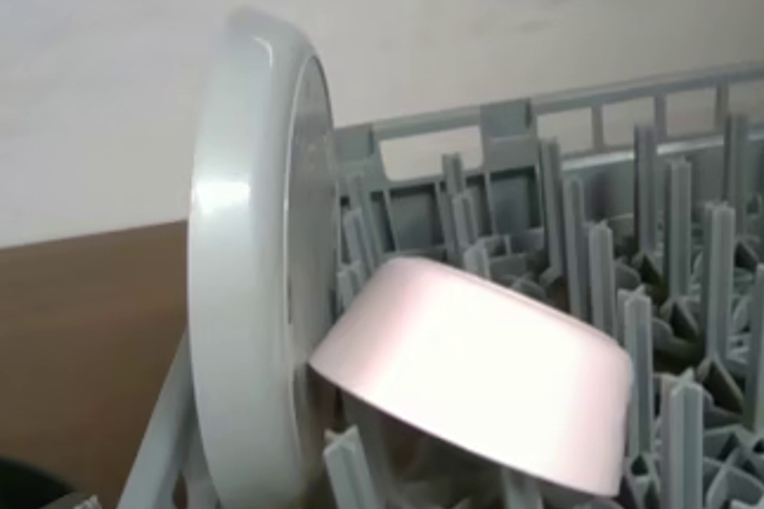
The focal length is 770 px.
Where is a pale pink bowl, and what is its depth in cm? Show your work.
Location: (469, 361)
Endpoints: (350, 309), (623, 429)
Span in pixels = √((623 - 350)² + (429 - 309)²) = 298 px
Physical span ≈ 10.0 cm
Distance from the camera = focal length × physical span / span in pixels = 770 × 10.0 / 298 = 25.8 cm
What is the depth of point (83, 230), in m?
0.634
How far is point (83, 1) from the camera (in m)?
0.553
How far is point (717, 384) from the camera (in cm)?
35.0
